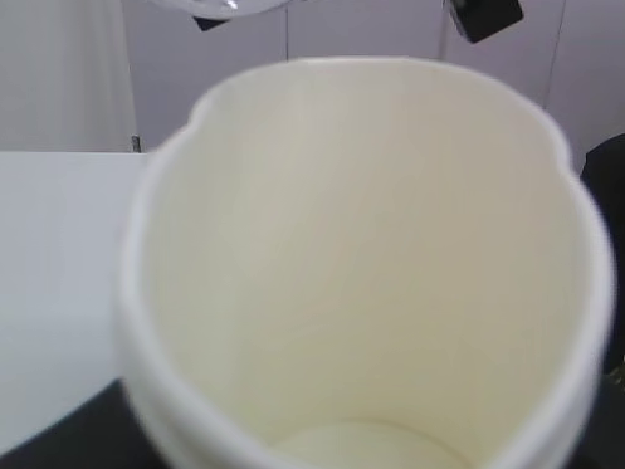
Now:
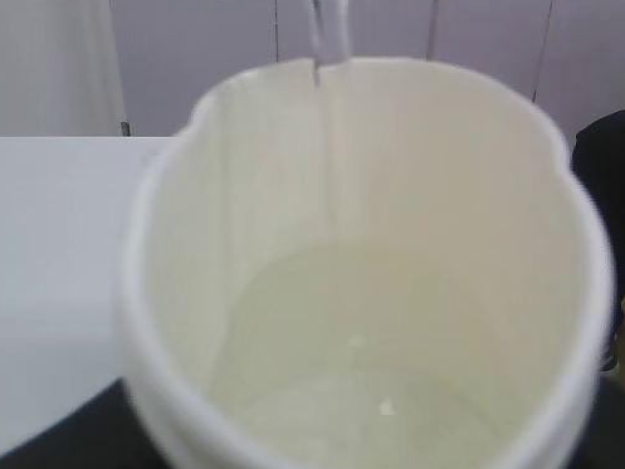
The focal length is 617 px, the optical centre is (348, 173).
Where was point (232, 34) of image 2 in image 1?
[243, 51]
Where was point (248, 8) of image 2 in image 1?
[259, 25]
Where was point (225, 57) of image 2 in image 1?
[236, 73]
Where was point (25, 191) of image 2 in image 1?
[40, 206]
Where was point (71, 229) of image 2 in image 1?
[84, 244]
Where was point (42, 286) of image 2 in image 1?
[56, 300]
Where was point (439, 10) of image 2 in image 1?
[449, 29]
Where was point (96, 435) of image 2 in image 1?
on the gripper
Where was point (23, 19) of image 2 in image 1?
[39, 34]
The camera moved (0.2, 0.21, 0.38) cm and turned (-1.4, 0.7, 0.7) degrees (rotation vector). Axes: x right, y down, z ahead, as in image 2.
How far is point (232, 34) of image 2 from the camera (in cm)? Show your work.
In image 1: (243, 51)
Lens distortion: small
Without the rotation = (243, 51) rotated by (1.4, -0.7, -0.7) degrees = (233, 36)
Disparity in y = 36 - 34 = 2 px, too small to triangulate
Depth by eye ≈ 136.5 cm
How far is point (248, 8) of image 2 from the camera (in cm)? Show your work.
In image 1: (259, 25)
Lens distortion: small
Without the rotation = (259, 25) rotated by (1.4, -0.7, -0.7) degrees = (249, 10)
Disparity in y = 10 - 8 = 2 px, too small to triangulate
Depth by eye ≈ 135.0 cm
